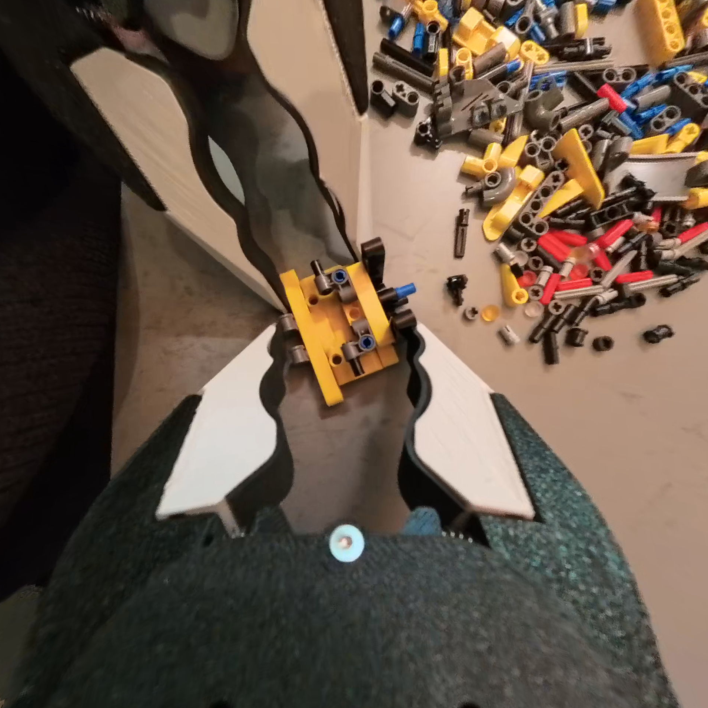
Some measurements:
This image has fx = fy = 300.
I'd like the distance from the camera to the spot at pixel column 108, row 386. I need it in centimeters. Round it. 16
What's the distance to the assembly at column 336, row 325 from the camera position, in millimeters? 148
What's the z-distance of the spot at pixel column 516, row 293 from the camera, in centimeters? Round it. 15
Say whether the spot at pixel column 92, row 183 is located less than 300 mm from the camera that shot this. yes
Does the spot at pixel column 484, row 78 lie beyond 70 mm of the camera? yes
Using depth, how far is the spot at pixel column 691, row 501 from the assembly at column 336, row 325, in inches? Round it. 8
